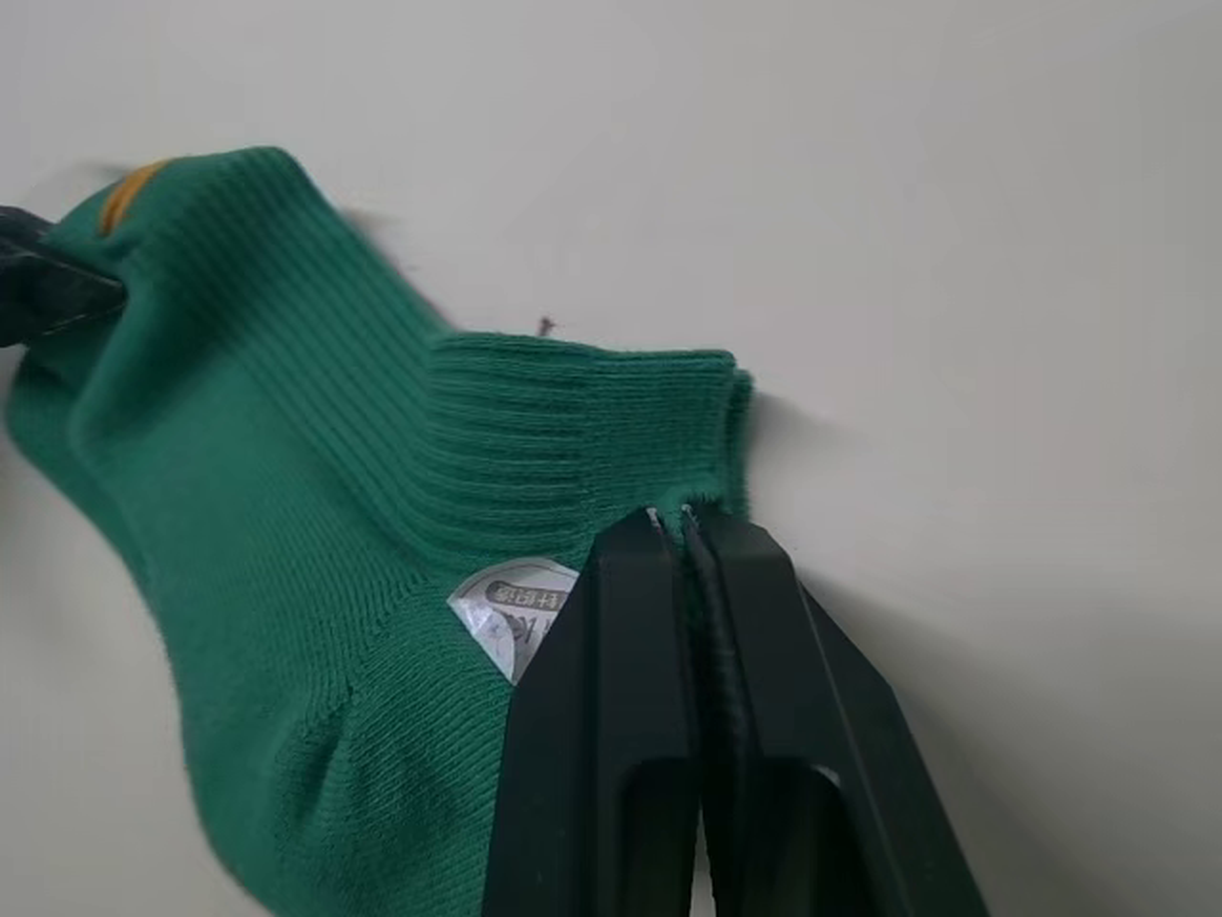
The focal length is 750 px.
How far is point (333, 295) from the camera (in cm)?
13.3
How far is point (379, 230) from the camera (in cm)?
15.5
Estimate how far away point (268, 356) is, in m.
0.14
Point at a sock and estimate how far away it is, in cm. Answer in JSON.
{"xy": [302, 457], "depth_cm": 12.5}
